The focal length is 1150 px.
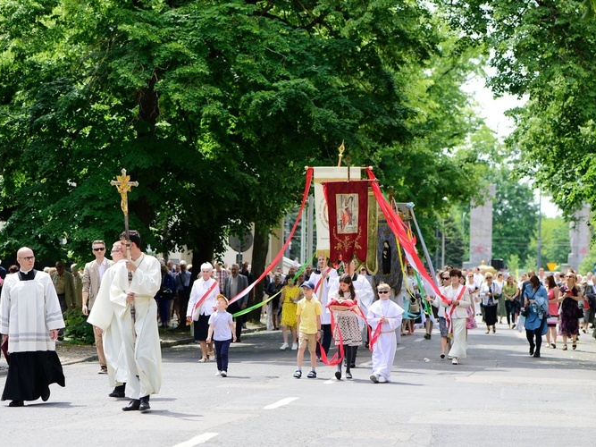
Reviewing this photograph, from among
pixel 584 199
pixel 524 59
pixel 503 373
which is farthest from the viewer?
pixel 584 199

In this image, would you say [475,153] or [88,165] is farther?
[475,153]

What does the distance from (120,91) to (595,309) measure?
19.2 meters

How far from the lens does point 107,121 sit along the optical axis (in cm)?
2666

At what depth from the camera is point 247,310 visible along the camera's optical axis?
20761mm

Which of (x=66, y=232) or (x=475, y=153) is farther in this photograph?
(x=475, y=153)

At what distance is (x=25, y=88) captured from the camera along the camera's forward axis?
88.5 feet

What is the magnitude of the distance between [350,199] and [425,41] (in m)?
5.60

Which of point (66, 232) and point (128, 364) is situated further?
point (66, 232)

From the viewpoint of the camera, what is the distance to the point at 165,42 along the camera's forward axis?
954 inches

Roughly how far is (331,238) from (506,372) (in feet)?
20.4

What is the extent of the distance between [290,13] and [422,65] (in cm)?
372

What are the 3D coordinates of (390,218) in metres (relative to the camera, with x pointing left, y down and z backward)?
(-1.79, -0.10, -22.26)

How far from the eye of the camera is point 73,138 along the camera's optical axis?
2673cm

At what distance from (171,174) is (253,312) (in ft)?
44.7

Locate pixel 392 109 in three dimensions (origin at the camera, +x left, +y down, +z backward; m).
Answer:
(-2.30, -2.77, -27.82)

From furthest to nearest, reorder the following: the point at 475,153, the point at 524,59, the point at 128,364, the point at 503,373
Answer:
the point at 475,153
the point at 524,59
the point at 503,373
the point at 128,364

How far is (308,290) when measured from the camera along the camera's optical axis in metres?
19.0

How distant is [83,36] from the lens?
1024 inches

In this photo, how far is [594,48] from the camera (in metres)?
25.1

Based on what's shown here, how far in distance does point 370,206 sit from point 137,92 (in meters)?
5.88

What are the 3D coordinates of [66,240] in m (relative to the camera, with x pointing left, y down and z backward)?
(5.23, 0.37, -25.96)

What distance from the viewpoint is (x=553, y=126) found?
28294 millimetres
